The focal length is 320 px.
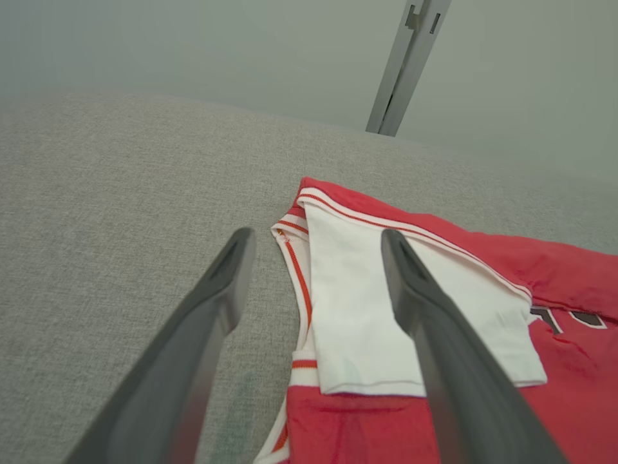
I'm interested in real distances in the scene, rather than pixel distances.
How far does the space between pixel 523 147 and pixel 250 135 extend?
728 millimetres

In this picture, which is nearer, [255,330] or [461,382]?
[461,382]

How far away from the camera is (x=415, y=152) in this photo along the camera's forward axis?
383mm

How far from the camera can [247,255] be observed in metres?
0.094

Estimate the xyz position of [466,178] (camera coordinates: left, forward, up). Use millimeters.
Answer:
(-182, 352, 62)

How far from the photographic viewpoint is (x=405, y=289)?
80mm

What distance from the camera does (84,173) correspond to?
242 mm

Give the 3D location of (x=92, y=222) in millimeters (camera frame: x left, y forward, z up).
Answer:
(146, 208, 7)

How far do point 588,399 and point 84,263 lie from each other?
1.009ft

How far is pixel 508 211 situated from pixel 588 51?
1.956 ft

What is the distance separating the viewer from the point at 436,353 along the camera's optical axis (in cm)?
6.8

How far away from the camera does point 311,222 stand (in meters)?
0.207

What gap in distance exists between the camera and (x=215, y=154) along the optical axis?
290mm

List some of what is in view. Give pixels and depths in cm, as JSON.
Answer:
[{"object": "garment", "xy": [604, 289], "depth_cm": 22.8}]

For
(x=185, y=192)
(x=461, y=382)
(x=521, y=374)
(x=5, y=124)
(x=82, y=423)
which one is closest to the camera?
(x=461, y=382)

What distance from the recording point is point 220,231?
8.73 inches

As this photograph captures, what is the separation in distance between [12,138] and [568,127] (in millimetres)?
1008

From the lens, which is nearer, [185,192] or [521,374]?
[521,374]
